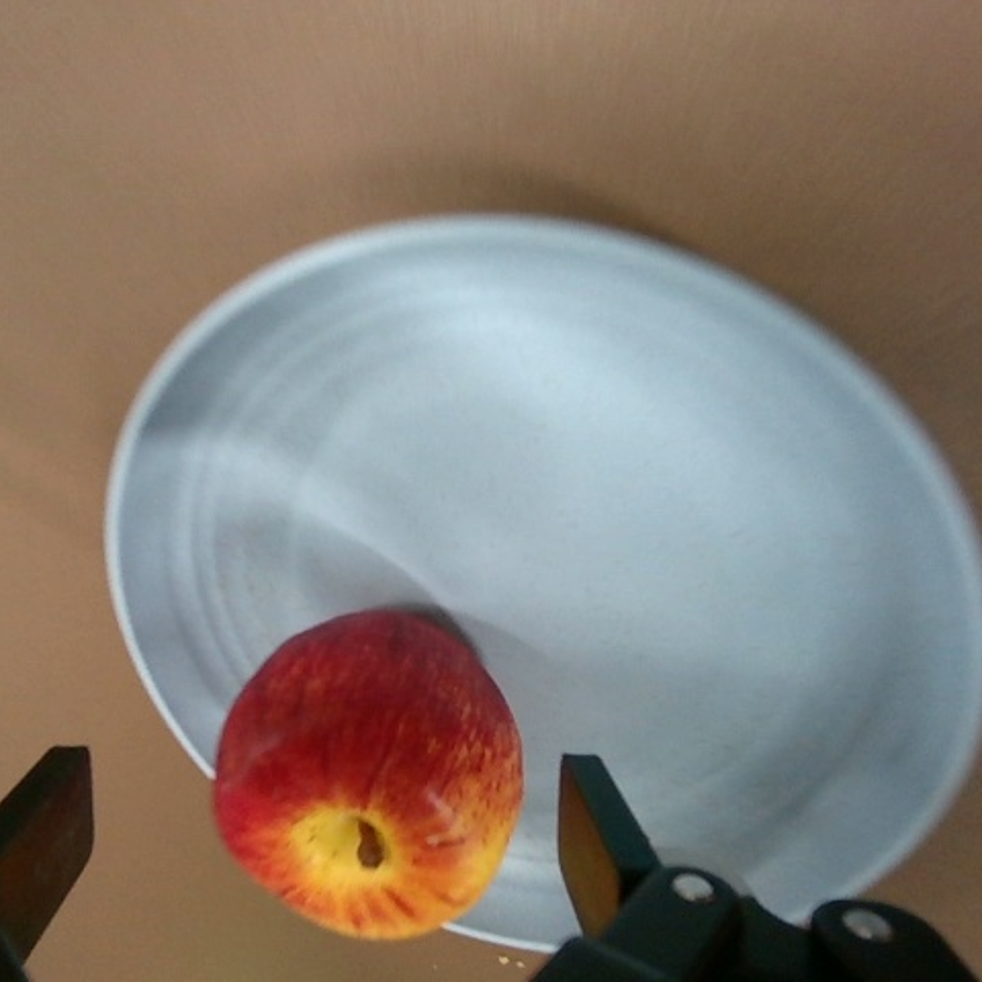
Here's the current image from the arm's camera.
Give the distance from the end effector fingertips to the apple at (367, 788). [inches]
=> The fingertips are 0.3 in from the apple at (367, 788).
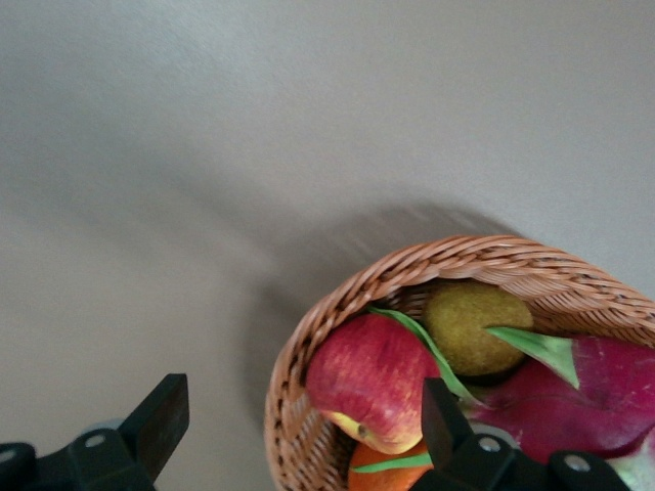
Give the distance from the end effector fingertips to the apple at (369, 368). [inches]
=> The fingertips are 1.8 in from the apple at (369, 368).
